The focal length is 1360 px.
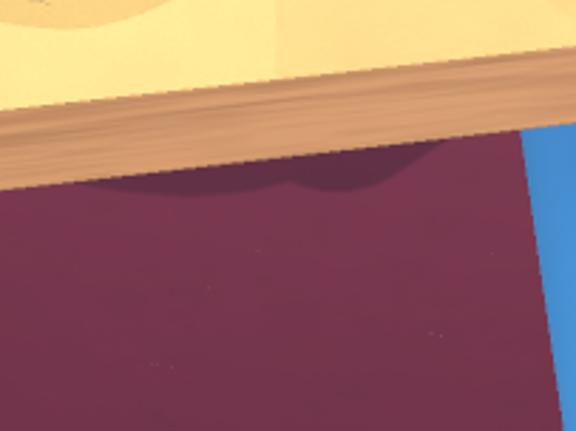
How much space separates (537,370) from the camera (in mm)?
1278

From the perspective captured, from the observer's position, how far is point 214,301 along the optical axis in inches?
48.44

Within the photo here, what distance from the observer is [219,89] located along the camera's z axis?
0.916 ft

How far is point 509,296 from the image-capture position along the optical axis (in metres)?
1.214

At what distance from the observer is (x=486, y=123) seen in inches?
11.11
